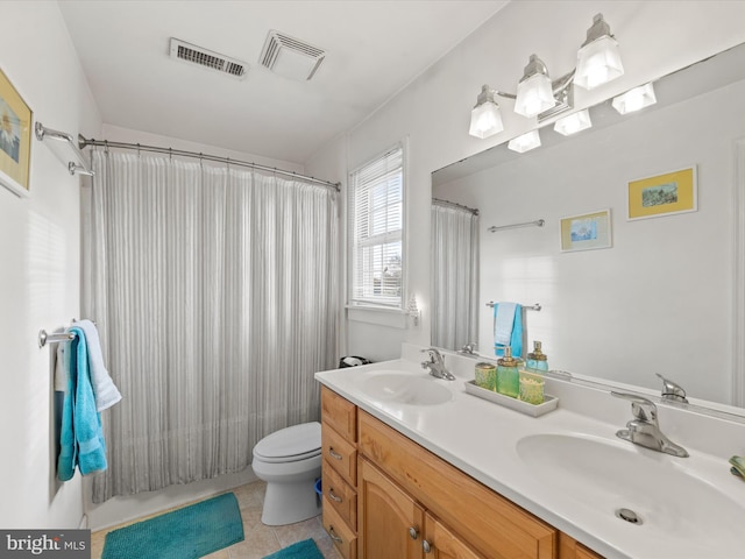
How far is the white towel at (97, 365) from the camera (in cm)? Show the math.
Opposite edges: (84, 319), (109, 408)
Real span ≈ 39.2 cm
Apparent span = √((109 − 84)² + (408 − 319)²) = 92 px
Focal length ≈ 330 px
Depth = focal length × real span / apparent span = 330 × 39.2 / 92 = 140.6 cm
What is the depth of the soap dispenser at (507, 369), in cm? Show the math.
Opposite edges: (507, 346), (507, 396)
Real span ≈ 18.3 cm
Apparent span = 396 − 346 = 50 px
Depth = focal length × real span / apparent span = 330 × 18.3 / 50 = 120.8 cm
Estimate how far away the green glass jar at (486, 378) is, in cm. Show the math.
Opposite edges: (485, 362), (485, 389)
Real span ≈ 10.4 cm
Apparent span = 389 − 362 = 27 px
Depth = focal length × real span / apparent span = 330 × 10.4 / 27 = 127.1 cm
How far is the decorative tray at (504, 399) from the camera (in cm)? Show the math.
Opposite edges: (464, 388), (558, 407)
Real span ≈ 31.9 cm
Apparent span = √((558 − 464)² + (407 − 388)²) = 96 px
Depth = focal length × real span / apparent span = 330 × 31.9 / 96 = 109.7 cm
